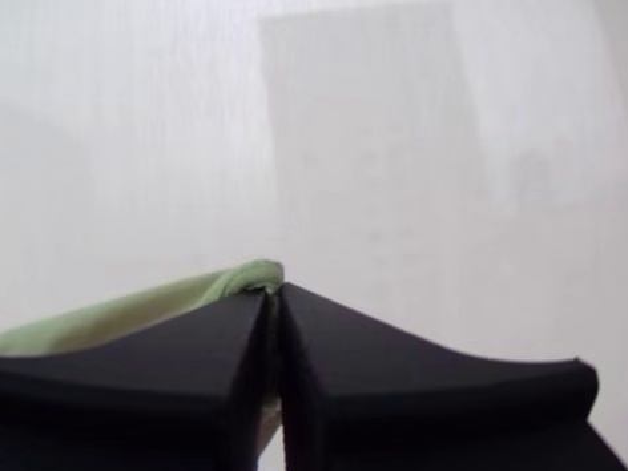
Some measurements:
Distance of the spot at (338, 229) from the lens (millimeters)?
473mm

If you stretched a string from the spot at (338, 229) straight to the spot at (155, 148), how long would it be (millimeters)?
217mm

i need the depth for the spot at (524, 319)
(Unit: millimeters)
473mm

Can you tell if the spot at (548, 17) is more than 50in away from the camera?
No

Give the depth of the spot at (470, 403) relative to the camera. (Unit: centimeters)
4.1cm

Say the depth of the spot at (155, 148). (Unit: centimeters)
47.2cm

